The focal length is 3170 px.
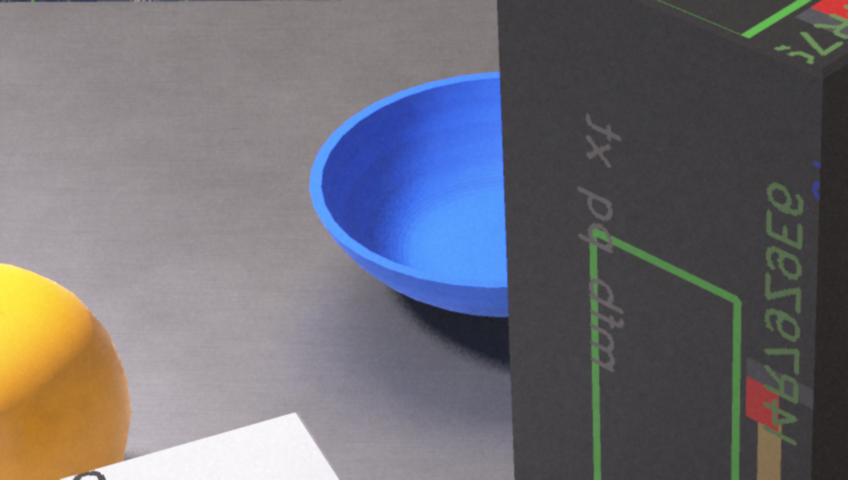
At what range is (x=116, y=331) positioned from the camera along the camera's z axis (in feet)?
2.680

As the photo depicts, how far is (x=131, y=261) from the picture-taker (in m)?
0.843

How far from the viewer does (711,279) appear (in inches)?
16.21

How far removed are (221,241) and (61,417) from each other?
0.491 ft

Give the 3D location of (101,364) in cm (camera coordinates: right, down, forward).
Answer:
(-7.3, 2.8, 72.1)

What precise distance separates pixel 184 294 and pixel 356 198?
52 millimetres

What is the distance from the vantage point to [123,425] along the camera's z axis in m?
0.728

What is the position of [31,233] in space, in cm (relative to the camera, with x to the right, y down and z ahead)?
(-10.6, -0.2, 85.7)

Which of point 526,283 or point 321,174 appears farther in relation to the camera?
point 321,174

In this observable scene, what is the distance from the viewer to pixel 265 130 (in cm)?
89.5

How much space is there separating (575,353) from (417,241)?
1.310 feet

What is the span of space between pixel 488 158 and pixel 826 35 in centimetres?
47.4

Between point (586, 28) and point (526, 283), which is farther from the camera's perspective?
point (526, 283)

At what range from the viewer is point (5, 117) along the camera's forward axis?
907mm

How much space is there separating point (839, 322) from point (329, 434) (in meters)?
0.381

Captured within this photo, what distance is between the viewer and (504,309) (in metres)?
0.790

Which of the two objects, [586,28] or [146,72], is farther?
[146,72]

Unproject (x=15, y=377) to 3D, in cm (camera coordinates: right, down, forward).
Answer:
(-9.1, 3.1, 70.3)

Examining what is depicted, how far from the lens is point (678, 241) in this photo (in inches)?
16.27

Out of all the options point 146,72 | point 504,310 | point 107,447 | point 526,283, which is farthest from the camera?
point 146,72

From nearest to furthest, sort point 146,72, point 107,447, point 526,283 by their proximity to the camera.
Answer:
point 526,283 → point 107,447 → point 146,72

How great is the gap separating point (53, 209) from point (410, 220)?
100mm

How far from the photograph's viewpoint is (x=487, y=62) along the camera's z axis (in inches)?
36.25
